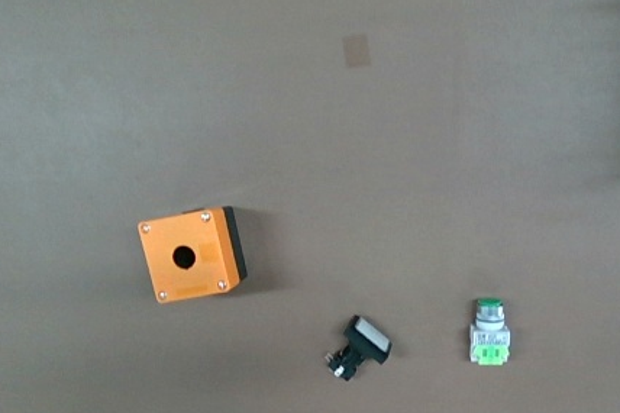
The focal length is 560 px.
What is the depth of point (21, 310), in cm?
59.1
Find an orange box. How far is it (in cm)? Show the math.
Pixel: (196, 260)
Edges: (147, 264), (240, 246)
Size in pixels = √((240 − 147)² + (264 − 246)²) = 95 px
Physical size ≈ 8.5 cm
Depth = focal length × physical size ÷ size in pixels = 560 × 8.5 ÷ 95 = 50.1 cm
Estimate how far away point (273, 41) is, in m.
0.535
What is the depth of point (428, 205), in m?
0.561
